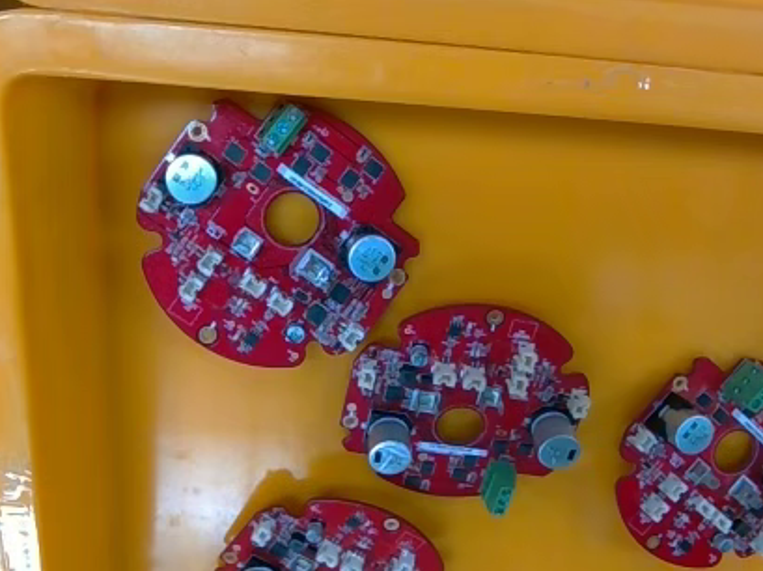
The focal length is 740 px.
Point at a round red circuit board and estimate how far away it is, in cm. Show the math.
Pixel: (506, 370)
Endpoints: (352, 368), (573, 430)
Size in the image = sqrt((573 - 352)**2 + (430 - 368)**2) = 230 px
Actual size ~ 8.6 cm
Distance = focal length * actual size / size in the image = 740 * 8.6 / 230 = 27.7 cm
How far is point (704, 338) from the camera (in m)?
0.29
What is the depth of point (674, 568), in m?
0.33
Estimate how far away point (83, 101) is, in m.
0.23
